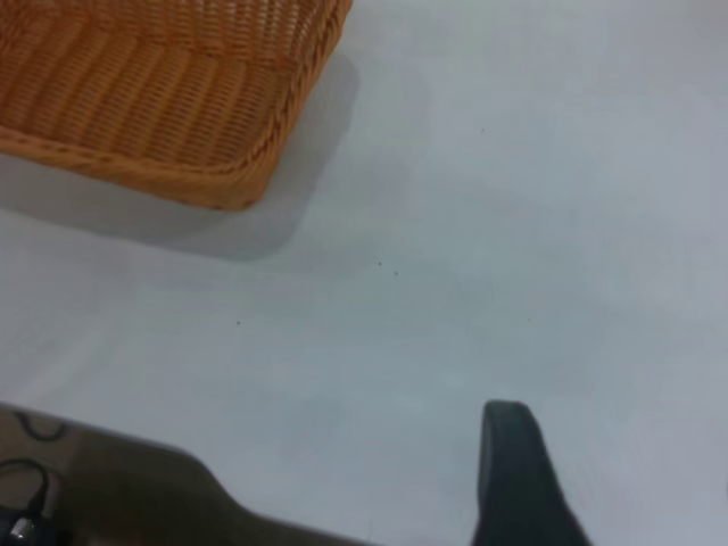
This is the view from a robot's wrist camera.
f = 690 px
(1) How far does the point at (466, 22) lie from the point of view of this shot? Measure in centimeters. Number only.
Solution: 57.5
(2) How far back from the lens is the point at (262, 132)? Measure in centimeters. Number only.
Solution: 42.9
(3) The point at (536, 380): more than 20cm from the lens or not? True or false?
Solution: True.
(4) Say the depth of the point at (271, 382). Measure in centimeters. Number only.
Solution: 44.0
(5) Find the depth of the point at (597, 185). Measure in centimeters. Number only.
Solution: 50.4
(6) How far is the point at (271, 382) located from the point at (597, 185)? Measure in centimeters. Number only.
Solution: 27.2
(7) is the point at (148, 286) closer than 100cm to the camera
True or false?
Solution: True.
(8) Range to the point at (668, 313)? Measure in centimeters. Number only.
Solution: 46.0
